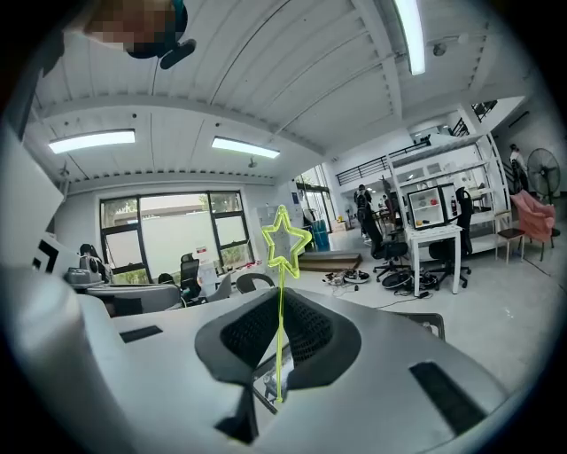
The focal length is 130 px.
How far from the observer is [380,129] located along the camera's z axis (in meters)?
2.079

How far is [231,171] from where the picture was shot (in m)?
3.167

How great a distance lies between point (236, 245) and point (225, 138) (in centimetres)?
267.1

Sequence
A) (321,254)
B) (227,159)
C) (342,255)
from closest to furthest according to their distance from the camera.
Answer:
(227,159), (342,255), (321,254)

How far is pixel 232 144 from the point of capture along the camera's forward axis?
1.701 meters

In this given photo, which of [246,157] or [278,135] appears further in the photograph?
[246,157]

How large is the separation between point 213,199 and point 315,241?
3418mm

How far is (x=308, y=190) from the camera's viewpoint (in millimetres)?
5967

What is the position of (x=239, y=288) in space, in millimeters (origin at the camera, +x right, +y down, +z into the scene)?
(-518, 739, 1428)

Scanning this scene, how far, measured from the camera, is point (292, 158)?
10.621ft

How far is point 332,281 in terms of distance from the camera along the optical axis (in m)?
2.162

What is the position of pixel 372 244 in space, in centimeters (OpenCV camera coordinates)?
(146.7, 31.9, 197.9)

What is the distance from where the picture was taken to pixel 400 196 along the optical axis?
1.729 meters

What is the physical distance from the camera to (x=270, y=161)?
3.197 m

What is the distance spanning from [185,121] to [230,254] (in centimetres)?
304.3

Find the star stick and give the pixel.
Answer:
[281,341]

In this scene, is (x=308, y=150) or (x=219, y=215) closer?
(x=308, y=150)

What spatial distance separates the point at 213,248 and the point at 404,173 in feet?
28.697
